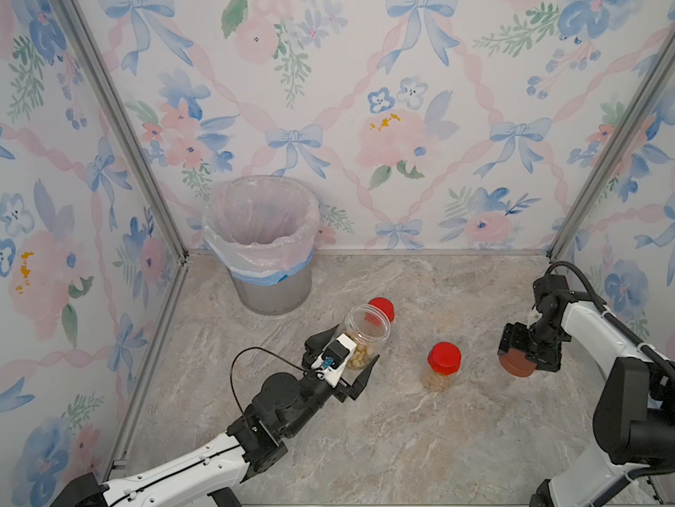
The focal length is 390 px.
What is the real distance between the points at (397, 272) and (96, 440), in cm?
86.9
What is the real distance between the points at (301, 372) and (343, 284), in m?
0.31
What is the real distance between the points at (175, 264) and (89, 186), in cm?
45.5
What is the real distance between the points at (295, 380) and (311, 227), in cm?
42.7
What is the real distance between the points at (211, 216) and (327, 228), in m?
0.37
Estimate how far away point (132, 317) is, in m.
0.99
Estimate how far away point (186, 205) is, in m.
1.14
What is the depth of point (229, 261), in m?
0.91
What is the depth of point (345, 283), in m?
1.16
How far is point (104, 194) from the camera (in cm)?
88.9
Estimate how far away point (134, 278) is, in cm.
102.0
